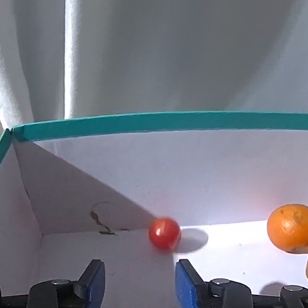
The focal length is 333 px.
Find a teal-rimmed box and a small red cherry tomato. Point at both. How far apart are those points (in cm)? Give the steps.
Teal-rimmed box: at (195, 120), depth ≈ 20.5 cm
Small red cherry tomato: at (164, 232), depth ≈ 24.6 cm
Gap across the image ≈ 7.8 cm
Depth gap = 24.6 − 20.5 = 4.1 cm
Total distance = √(gap across the image² + depth gap²) = √(7.8² + 4.1²) = 8.8 cm
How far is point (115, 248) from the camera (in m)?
0.259
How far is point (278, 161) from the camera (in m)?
0.228
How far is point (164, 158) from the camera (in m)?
0.223
